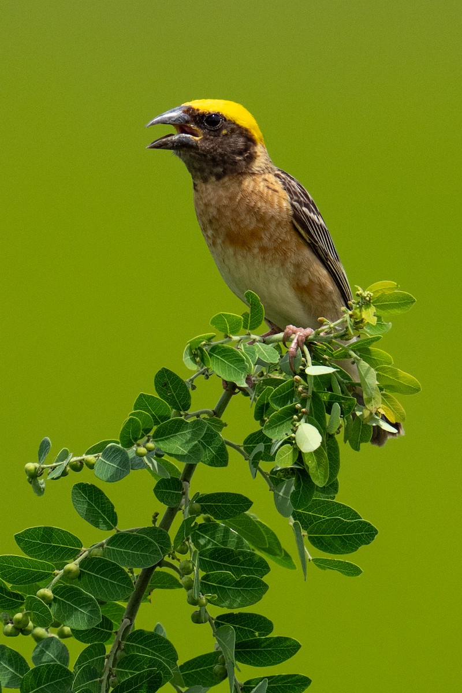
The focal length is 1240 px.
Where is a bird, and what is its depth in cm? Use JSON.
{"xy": [257, 220], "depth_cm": 43.3}
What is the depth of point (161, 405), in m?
0.29
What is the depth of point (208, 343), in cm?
30.7
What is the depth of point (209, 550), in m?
0.29
